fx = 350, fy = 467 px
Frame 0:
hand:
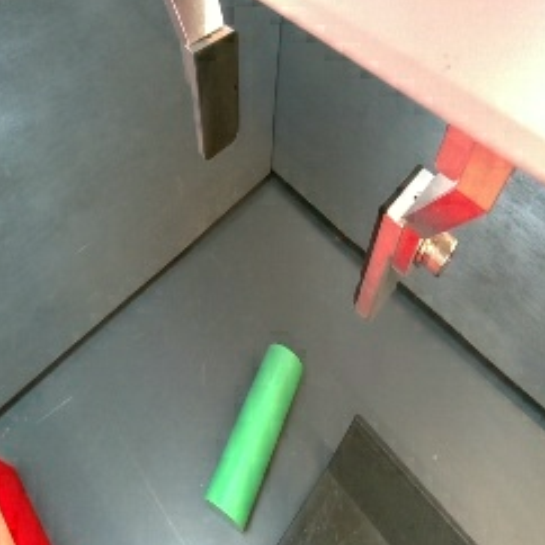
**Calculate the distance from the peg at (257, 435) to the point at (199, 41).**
192 millimetres

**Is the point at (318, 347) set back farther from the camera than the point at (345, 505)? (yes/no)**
yes

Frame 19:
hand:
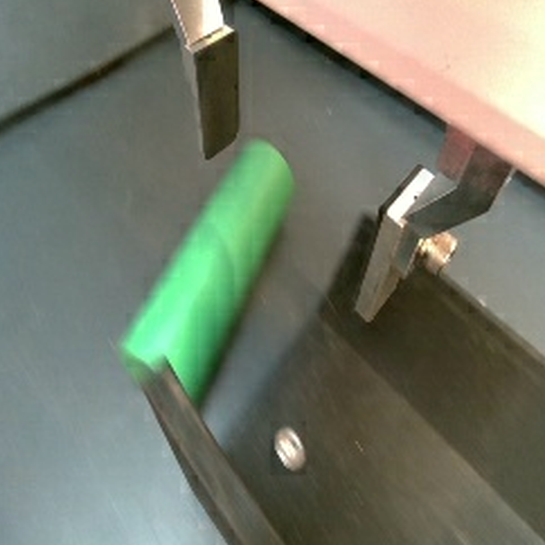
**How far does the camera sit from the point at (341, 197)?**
208 millimetres

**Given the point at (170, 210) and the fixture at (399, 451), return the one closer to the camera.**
the fixture at (399, 451)

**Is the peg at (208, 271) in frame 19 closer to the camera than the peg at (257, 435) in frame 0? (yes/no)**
yes

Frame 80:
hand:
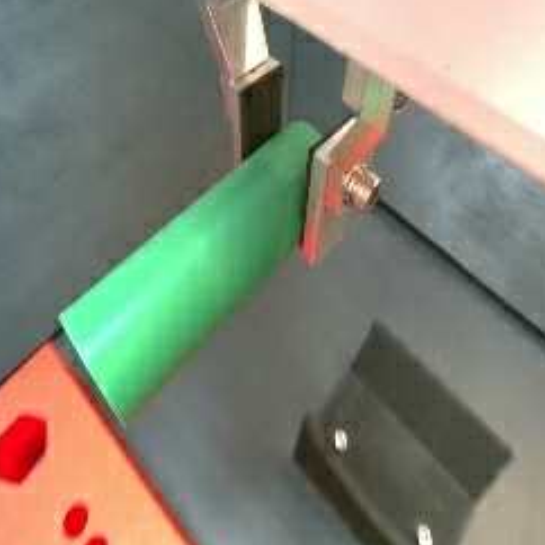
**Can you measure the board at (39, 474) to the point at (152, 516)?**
78 millimetres

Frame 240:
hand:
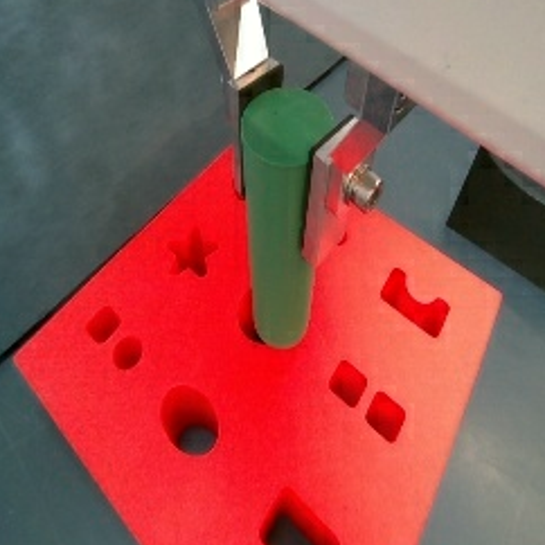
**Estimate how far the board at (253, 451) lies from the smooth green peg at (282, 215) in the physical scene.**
108 millimetres

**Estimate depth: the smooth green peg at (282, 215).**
129 millimetres

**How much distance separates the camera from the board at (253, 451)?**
189 millimetres

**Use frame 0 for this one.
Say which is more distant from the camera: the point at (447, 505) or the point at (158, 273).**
the point at (158, 273)

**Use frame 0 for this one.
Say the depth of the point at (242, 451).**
243 millimetres

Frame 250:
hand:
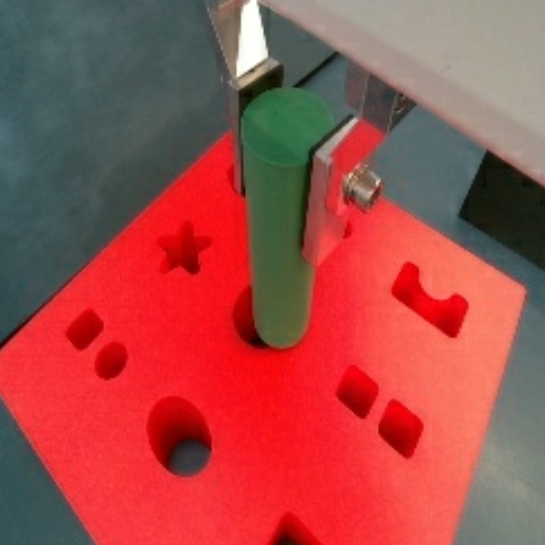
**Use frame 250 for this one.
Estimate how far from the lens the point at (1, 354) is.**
194 millimetres

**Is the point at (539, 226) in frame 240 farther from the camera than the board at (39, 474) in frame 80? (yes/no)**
yes

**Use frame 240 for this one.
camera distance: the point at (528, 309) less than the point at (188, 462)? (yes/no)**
no

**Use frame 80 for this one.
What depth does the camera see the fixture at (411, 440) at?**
285 millimetres

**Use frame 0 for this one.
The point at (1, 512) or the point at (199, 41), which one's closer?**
the point at (199, 41)

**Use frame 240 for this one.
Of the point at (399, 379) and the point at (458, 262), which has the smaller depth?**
the point at (399, 379)

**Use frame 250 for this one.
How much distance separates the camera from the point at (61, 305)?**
210 millimetres

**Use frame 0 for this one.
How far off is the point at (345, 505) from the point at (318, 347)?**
100 millimetres

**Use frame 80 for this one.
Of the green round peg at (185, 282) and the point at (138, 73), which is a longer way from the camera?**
the point at (138, 73)

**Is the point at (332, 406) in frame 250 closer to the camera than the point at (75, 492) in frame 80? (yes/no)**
yes

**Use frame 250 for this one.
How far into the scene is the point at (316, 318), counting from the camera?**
208 millimetres

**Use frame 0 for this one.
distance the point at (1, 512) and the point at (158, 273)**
187 millimetres

